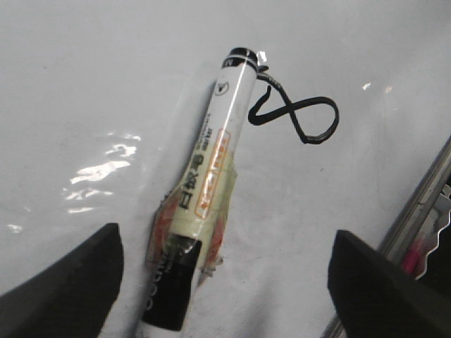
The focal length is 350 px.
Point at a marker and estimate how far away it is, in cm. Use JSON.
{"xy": [202, 190], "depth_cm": 12.5}
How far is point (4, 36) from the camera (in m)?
0.112
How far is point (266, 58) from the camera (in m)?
0.181
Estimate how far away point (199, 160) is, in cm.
12.9
